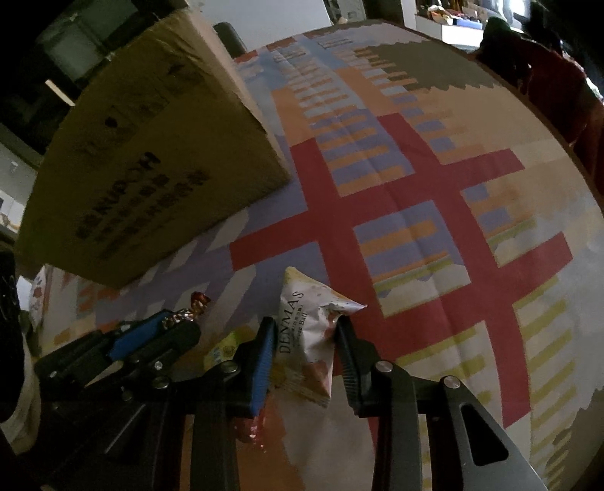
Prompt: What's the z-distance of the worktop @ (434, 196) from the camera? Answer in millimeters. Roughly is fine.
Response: 142 mm

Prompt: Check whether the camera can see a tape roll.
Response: Nope

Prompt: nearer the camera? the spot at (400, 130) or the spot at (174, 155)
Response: The spot at (174, 155)

